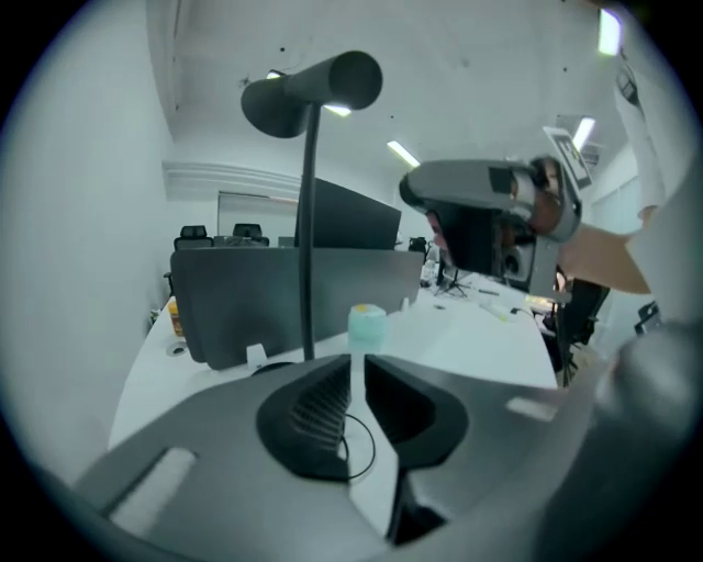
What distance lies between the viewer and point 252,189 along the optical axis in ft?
8.578

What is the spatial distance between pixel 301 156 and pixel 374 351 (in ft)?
12.403

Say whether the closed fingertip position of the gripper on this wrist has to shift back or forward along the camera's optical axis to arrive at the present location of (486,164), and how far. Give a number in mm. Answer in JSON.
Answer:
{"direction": "back", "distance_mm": 30}

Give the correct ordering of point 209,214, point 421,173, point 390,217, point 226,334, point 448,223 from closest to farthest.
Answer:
point 421,173 → point 448,223 → point 226,334 → point 390,217 → point 209,214

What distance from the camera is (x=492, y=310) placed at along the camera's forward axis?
69.4 cm

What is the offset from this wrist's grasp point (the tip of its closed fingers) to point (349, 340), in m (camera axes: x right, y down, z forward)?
(-0.016, 0.084, 0.236)

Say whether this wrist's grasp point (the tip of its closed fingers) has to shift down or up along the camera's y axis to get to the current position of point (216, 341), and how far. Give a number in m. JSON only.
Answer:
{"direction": "down", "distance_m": 0.074}

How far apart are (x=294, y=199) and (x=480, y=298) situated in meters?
3.568

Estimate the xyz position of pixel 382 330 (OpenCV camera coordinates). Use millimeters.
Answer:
(64, 116, 349)

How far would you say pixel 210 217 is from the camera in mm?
2290

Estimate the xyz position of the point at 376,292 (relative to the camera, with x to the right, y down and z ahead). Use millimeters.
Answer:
(78, 50, 559)

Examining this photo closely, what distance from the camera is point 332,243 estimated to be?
23.34 inches

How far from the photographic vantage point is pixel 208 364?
25.4cm

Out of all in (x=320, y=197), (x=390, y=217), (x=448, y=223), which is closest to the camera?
(x=448, y=223)

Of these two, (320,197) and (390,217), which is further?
(390,217)

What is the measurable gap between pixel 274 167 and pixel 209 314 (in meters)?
3.390

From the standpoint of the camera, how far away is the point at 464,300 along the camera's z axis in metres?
0.892

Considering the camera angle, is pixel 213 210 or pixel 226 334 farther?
pixel 213 210

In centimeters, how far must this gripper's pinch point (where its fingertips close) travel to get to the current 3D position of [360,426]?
21.4

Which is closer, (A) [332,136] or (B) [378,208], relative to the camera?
(B) [378,208]

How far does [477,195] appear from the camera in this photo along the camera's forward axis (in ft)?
0.302

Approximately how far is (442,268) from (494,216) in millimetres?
1045

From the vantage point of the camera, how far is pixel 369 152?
3.728 m

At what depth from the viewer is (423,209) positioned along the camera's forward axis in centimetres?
15.1

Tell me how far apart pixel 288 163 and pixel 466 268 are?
3.663 meters

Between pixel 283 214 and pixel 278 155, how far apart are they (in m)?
1.211

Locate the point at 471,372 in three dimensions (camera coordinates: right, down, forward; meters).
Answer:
(0.291, 0.234, 0.324)
